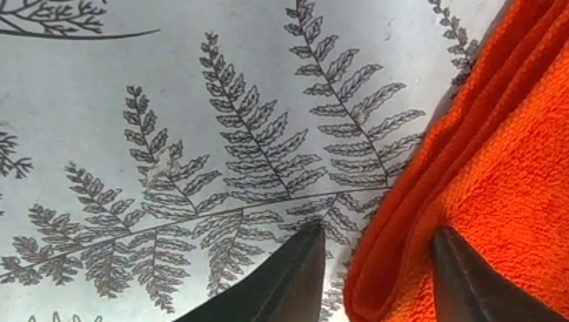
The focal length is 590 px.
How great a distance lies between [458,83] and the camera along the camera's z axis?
0.444ft

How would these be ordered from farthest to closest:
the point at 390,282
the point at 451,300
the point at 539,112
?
1. the point at 390,282
2. the point at 539,112
3. the point at 451,300

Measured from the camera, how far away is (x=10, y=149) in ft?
0.398

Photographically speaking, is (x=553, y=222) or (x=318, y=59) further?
(x=553, y=222)

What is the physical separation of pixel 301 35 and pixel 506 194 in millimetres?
65

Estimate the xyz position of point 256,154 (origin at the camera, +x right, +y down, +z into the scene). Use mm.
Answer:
(-6, -1, 134)

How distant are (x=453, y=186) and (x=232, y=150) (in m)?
0.051

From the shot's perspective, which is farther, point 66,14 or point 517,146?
point 517,146

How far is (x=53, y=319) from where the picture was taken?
0.146 meters

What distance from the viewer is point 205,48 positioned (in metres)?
0.118

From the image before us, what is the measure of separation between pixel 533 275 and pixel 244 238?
0.267 ft

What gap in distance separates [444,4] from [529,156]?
0.141 feet

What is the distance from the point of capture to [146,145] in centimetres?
12.7

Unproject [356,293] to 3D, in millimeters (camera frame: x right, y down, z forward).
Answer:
(18, 34, 150)

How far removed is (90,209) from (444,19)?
3.36 inches

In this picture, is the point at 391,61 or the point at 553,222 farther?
the point at 553,222

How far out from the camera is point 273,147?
13.4 centimetres

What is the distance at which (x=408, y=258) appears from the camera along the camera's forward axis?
142mm

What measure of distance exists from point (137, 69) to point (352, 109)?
4.5 centimetres

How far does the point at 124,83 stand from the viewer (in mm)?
119

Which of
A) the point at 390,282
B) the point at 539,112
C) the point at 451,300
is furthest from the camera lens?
the point at 390,282

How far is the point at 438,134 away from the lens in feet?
0.450

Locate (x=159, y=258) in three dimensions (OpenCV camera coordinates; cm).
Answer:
(-2.8, 2.2, 14.4)
